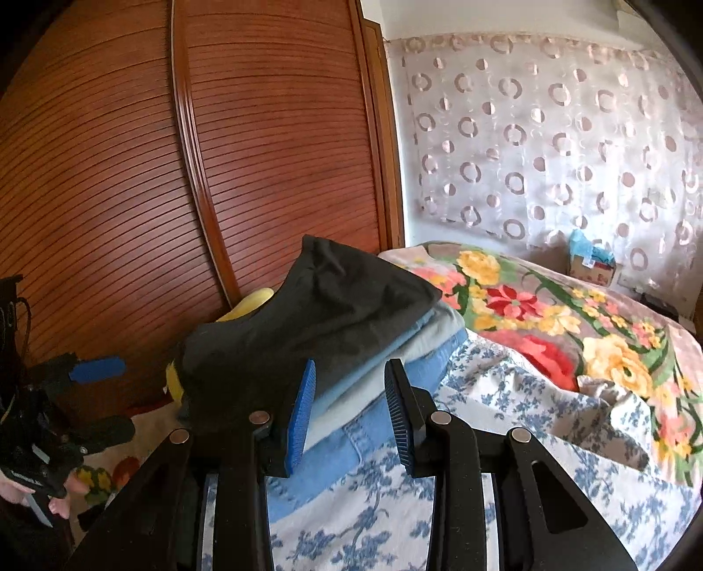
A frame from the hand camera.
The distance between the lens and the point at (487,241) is 163 cm.
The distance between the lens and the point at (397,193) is 127 cm.
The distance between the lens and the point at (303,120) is 76 cm.
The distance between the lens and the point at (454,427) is 7 cm.
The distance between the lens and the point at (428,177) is 171 cm.
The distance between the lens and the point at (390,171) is 119 cm.
